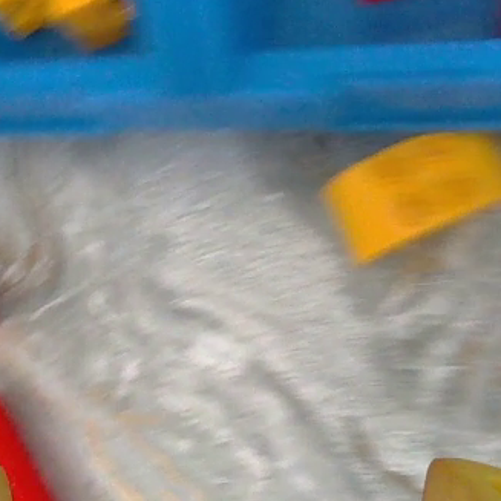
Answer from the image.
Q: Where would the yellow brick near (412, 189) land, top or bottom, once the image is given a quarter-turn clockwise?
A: bottom
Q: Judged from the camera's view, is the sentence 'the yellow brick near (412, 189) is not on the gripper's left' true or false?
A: true
